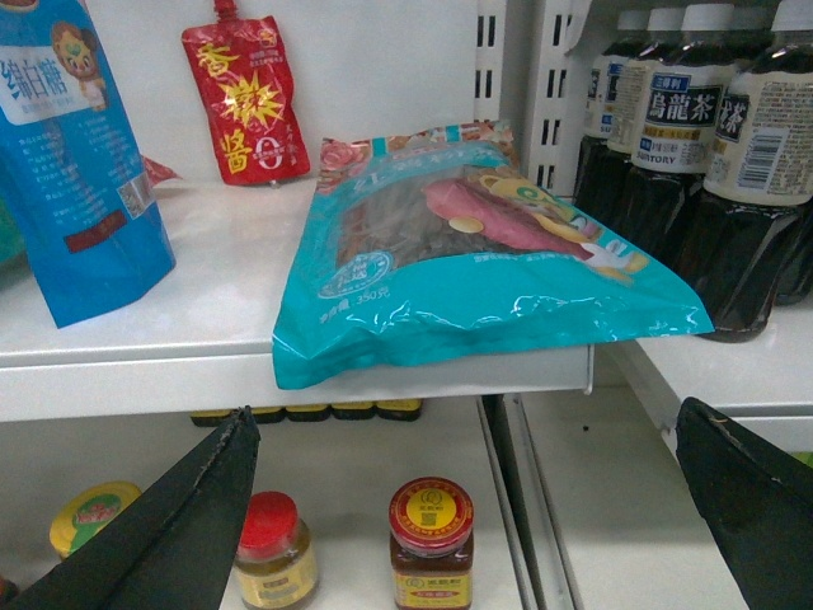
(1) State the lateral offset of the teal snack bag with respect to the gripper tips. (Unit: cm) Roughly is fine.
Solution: right 2cm
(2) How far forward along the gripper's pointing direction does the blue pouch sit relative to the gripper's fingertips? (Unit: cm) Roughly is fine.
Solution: 21cm
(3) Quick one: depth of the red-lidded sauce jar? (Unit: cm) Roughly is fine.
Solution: 40cm
